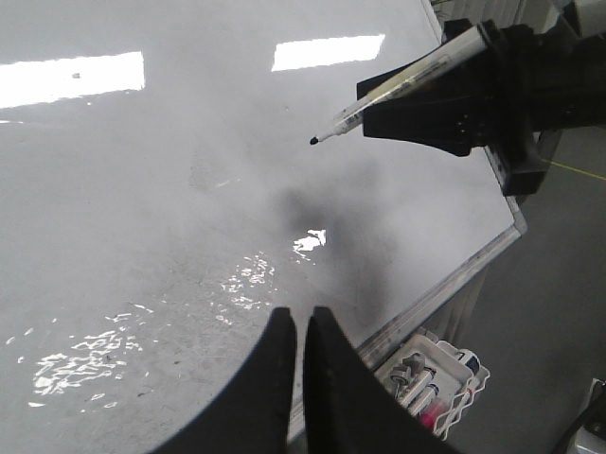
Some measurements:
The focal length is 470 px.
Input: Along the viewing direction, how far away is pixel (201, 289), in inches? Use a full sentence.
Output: The depth of pixel (201, 289) is 11.8 inches.
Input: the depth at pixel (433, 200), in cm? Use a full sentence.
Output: The camera is separated from pixel (433, 200) by 51.2 centimeters.
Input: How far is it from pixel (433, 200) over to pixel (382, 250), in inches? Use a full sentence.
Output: Pixel (433, 200) and pixel (382, 250) sit about 4.6 inches from each other.
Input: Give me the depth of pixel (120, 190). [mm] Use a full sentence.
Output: Seen from the camera, pixel (120, 190) lies at a depth of 283 millimeters.
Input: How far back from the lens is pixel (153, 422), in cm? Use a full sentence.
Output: The depth of pixel (153, 422) is 26.0 centimeters.
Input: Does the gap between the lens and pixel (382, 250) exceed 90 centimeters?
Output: no
